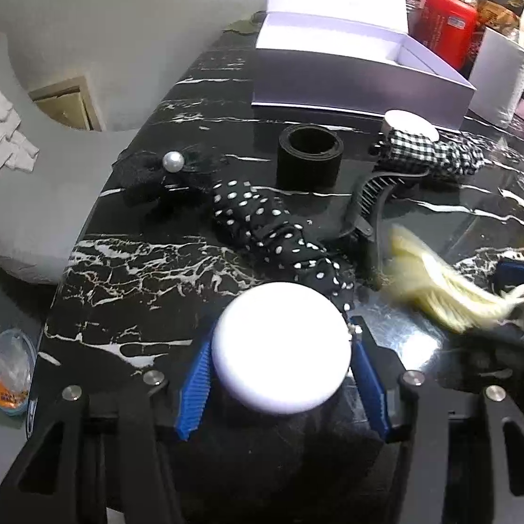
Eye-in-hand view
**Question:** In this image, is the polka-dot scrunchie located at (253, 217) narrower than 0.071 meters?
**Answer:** Yes.

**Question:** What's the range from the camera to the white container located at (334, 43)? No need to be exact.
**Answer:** 0.37 meters.

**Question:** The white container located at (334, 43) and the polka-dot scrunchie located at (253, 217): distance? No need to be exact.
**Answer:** 0.39 meters.

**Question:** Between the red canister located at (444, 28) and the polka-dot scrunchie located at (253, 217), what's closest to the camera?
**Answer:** The polka-dot scrunchie.

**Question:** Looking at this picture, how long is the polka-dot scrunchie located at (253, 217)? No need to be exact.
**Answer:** 0.09 meters.

